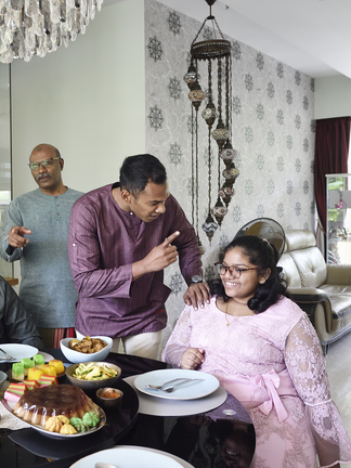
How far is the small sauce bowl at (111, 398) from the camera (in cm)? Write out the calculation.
Endpoints: (95, 394), (123, 394)
Real size ≈ 6.9 cm
Size in the image = 123 − 95 = 28 px
Focal length ≈ 500 px
Distance from the camera = focal length × real size / size in the image = 500 × 6.9 / 28 = 123.2 cm
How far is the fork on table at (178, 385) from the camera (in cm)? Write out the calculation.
Endpoints: (152, 390), (203, 379)
Real size ≈ 15.0 cm
Size in the image = √((203 − 152)² + (390 − 379)²) = 52 px
Distance from the camera = focal length × real size / size in the image = 500 × 15.0 / 52 = 144.2 cm
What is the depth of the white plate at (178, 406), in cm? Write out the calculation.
Endpoints: (123, 379), (227, 394)
Real size ≈ 27.4 cm
Size in the image = √((227 − 123)² + (394 − 379)²) = 105 px
Distance from the camera = focal length × real size / size in the image = 500 × 27.4 / 105 = 130.5 cm
